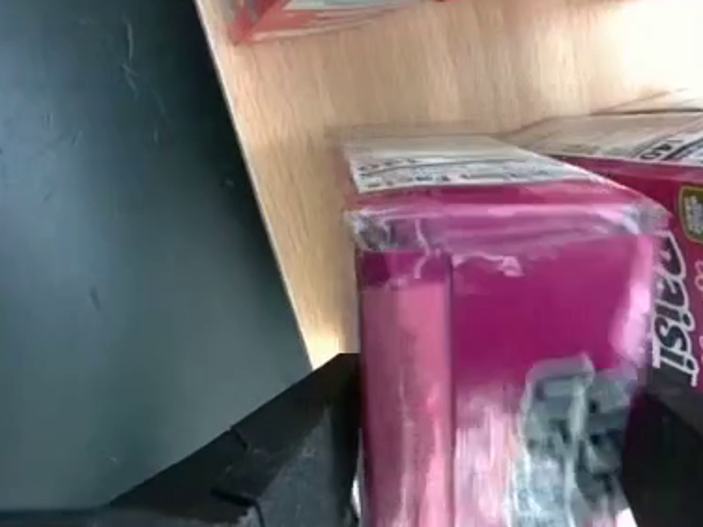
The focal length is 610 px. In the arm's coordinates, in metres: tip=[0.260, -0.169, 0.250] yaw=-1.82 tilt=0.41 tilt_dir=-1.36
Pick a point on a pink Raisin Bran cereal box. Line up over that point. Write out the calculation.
Pink Raisin Bran cereal box: pixel (507, 245)
Where the gripper would land: (498, 389)
Error right in the picture ≈ -0.009 m
Error up in the picture ≈ 0.028 m
Picture right, in the arm's axes = (cos(yaw), sin(yaw)) = (cos(-1.82), sin(-1.82)) = (-0.247, -0.969)
Picture up, in the arm's axes = (-sin(yaw), cos(yaw)) = (0.969, -0.247)
Move = error right · picture right + error up · picture up = -0.009 · (-0.247, -0.969) + 0.028 · (0.969, -0.247) = (0.029, 0.002) m
New position = tip + move = (0.260, -0.169) + (0.029, 0.002) = (0.289, -0.167) m
Length of the move = √(0.029² + 0.002²) = 0.029 m
Lined up to begin with (within 0.02 m)? 0.029 ≥ 0.02, so no
